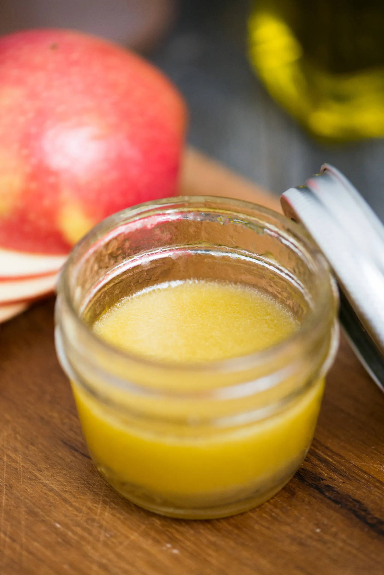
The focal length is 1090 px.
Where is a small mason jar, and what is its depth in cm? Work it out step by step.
Location: (198, 403)
Endpoints: (193, 196), (200, 516)
Span in the image = sqrt((200 - 193)^2 + (516 - 196)^2) = 320 px
Real span ≈ 8.0 cm
Distance from the camera = focal length * real span / span in the image = 1090 * 8.0 / 320 = 27.2 cm
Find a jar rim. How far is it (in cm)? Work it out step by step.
Location: (227, 363)
Endpoints: (59, 278), (335, 301)
Span in the image = sqrt((335 - 59)^2 + (301 - 278)^2) = 277 px
Real span ≈ 6.8 cm
Distance from the camera = focal length * real span / span in the image = 1090 * 6.8 / 277 = 26.8 cm
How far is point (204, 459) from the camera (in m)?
0.261
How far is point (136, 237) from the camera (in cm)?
30.6
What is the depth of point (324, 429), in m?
0.313
